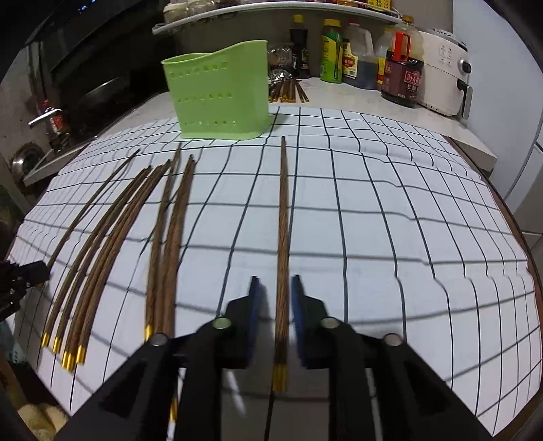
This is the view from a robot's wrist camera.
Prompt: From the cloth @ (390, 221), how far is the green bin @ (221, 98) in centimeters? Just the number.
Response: 24.2

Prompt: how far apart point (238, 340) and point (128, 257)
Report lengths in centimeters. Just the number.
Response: 13.8

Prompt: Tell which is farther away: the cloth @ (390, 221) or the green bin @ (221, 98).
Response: green bin

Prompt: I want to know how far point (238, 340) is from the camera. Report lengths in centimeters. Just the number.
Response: 6.9

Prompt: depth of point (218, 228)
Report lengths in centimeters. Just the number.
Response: 16.4

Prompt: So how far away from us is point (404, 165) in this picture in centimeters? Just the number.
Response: 21.6

